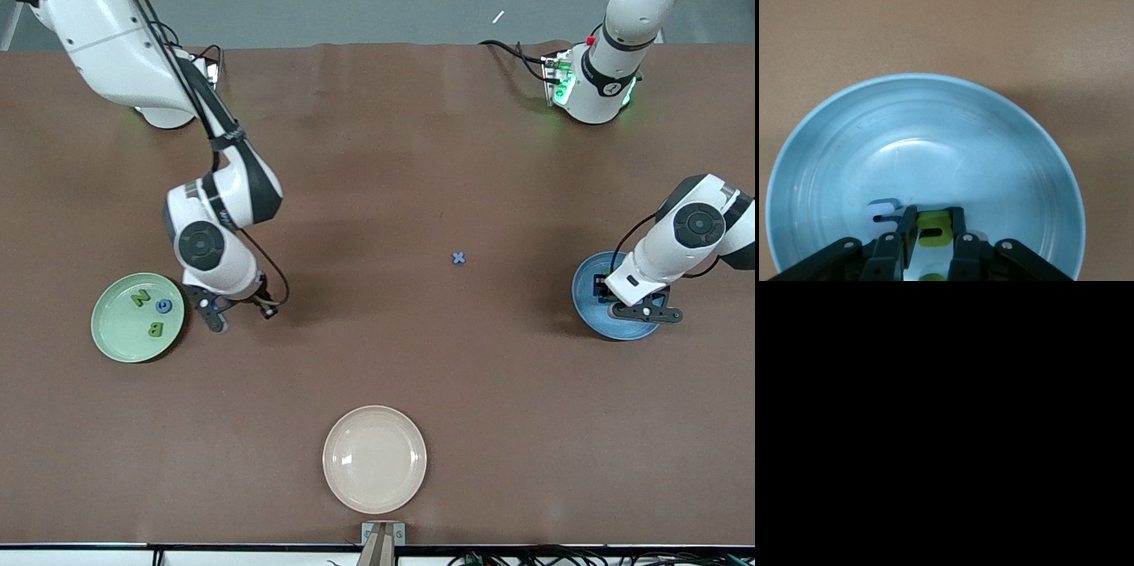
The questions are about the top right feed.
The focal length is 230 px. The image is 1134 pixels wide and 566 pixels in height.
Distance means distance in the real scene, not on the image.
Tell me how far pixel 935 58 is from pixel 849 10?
0.212 feet

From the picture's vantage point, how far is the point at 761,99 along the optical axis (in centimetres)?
16.2

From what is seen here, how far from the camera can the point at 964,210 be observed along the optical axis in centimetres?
15.9

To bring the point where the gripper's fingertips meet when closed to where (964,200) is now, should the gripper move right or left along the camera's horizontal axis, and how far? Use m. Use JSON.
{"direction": "right", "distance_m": 0.022}

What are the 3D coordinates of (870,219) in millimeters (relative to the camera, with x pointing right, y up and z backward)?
(-55, -54, -159)

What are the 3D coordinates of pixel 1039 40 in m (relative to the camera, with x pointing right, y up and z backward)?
(0.058, 0.065, -0.142)

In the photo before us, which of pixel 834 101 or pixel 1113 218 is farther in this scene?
pixel 1113 218

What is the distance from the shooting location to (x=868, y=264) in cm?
9.0

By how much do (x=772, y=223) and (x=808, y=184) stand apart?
0.101ft

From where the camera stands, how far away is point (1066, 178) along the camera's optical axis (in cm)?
12.7

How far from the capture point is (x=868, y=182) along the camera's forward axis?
0.161 meters

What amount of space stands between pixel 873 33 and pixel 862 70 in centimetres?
2.5

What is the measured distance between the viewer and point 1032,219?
15.4 cm

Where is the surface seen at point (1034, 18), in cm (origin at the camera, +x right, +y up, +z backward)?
(5.4, 7.8, -14.0)

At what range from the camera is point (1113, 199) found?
0.507 feet

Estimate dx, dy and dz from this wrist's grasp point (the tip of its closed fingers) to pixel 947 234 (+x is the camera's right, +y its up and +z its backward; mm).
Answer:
(10, 2, 16)

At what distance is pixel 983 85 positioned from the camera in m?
0.149

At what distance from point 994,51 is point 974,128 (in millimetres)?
51

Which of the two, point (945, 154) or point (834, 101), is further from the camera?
point (945, 154)

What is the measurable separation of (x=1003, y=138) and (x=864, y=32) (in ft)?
0.377

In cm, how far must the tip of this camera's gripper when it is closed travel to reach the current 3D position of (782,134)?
13.0

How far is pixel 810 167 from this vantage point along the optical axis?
153 mm

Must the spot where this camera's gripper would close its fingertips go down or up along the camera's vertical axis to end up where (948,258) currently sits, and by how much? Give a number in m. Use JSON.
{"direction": "down", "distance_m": 0.023}

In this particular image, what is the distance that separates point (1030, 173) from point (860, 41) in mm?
142

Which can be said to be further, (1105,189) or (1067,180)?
(1105,189)
